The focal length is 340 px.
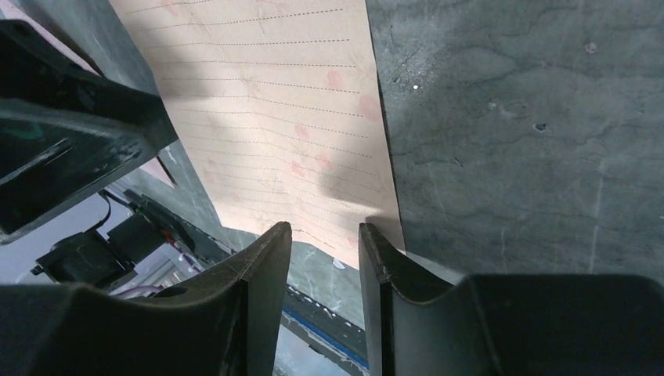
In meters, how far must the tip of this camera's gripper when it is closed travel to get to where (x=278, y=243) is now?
0.04

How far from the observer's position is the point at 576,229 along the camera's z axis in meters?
0.09

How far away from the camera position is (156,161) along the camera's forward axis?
31.8 centimetres

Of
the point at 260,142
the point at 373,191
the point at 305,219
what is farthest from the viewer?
the point at 305,219

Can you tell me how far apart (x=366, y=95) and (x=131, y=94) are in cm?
15.3

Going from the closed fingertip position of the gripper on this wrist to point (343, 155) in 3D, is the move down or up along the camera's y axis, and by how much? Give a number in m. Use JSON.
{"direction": "up", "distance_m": 0.031}

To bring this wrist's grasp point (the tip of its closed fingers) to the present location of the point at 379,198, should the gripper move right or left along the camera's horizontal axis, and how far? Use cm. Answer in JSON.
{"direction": "right", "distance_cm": 2.2}

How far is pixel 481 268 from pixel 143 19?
0.19 m

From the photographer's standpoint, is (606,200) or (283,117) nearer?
(606,200)

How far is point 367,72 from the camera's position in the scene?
0.10 m

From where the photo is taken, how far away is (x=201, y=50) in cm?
14.9

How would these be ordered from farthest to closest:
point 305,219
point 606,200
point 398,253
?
point 305,219, point 398,253, point 606,200

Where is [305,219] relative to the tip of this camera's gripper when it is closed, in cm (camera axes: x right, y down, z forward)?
(-1.2, 0.0, 3.7)

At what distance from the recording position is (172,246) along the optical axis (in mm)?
556

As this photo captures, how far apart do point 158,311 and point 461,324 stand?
1.48 inches

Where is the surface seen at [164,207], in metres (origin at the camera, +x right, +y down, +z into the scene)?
(-0.234, 0.029, 0.457)

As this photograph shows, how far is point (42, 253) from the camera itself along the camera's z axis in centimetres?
65.3

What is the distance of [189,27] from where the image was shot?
145 millimetres

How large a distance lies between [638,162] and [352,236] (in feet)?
0.37

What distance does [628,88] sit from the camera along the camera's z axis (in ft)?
0.20

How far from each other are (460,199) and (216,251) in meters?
0.36

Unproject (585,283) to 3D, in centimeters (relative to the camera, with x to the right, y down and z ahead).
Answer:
(2.5, 1.0, 3.4)

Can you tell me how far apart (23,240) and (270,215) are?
700mm

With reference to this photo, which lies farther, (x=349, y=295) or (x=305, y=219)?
(x=349, y=295)

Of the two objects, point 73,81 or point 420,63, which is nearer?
point 420,63

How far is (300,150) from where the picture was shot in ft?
0.48

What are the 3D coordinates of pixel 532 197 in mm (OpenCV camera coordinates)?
(51, 3, 89)
